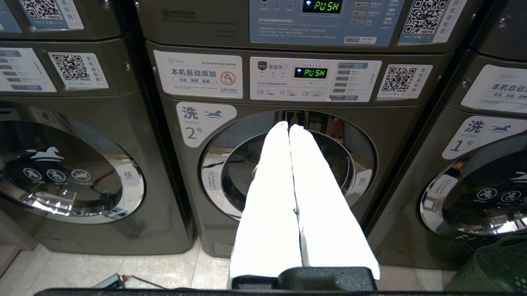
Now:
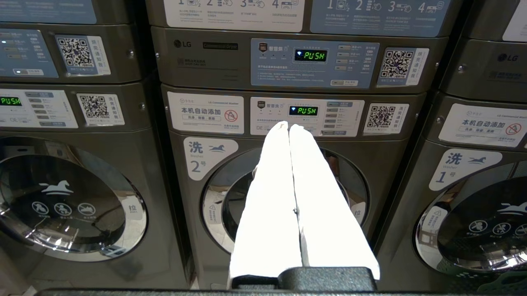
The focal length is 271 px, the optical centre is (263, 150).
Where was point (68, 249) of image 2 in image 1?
[69, 212]
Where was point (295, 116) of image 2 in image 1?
[301, 79]
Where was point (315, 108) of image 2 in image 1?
[324, 70]
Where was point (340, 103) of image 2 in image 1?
[353, 64]
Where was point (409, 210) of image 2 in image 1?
[417, 177]
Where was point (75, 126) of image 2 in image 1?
[53, 89]
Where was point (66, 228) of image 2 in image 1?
[64, 192]
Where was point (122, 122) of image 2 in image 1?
[105, 85]
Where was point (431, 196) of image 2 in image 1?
[443, 165]
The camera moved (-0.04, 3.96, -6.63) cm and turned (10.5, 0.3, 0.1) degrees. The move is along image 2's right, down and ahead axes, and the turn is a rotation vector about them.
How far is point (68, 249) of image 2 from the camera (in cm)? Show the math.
Same point in image 1: (69, 212)
Lens distortion: small
Corrected for the turn = (69, 212) rotated by (-10.5, -0.3, -0.1) degrees = (55, 268)
Shift in y = 268 - 249 = 19 px
Pixels from centre = 268 - 150 = 118 px
Depth = (focal length * move down - pixels from centre * move ahead) / shift = (271 * 3.96 - 118 * (-6.63)) / 19 = (1073.16 - (-782.34)) / 19 = 1855.5 / 19 = 97.7 cm
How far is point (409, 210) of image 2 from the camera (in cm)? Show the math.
Same point in image 1: (417, 177)
Lens distortion: small
Corrected for the turn = (417, 177) rotated by (-10.5, -0.3, -0.1) degrees = (421, 228)
Shift in y = 228 - 210 = 18 px
Pixels from centre = 228 - 150 = 78 px
Depth = (focal length * move down - pixels from centre * move ahead) / shift = (271 * 3.96 - 78 * (-6.63)) / 18 = (1073.16 - (-517.14)) / 18 = 1590.3 / 18 = 88.3 cm
